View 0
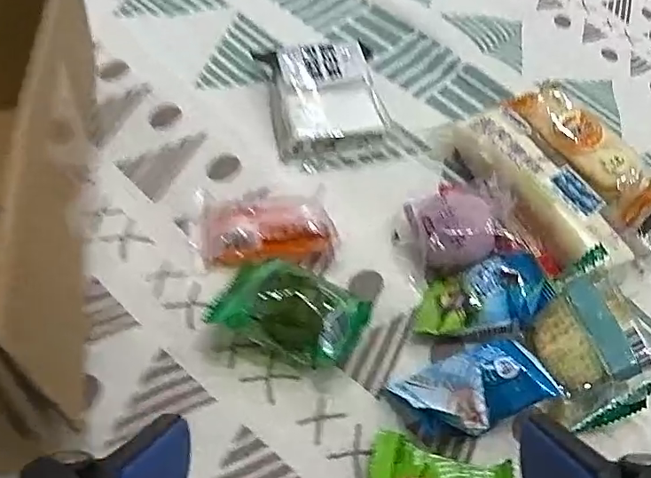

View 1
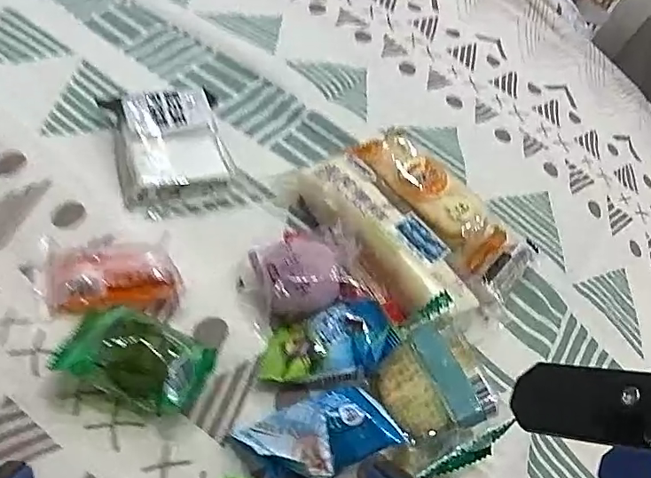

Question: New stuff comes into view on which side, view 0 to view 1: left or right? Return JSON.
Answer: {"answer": "right"}

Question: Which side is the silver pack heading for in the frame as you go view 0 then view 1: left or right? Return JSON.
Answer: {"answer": "left"}

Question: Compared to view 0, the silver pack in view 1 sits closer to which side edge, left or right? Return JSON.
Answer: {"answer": "left"}

